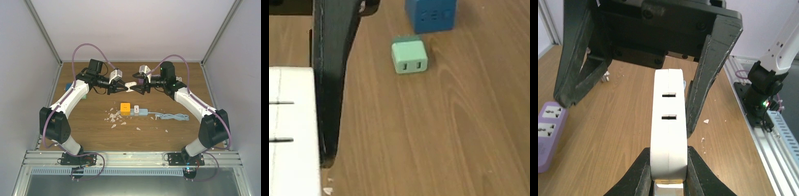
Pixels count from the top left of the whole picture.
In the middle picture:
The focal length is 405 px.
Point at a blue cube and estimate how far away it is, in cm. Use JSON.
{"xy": [430, 4], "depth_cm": 55.2}
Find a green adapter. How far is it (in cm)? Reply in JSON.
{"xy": [409, 55], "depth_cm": 50.7}
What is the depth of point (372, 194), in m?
0.39
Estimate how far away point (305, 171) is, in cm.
7.2
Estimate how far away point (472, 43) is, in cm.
56.4
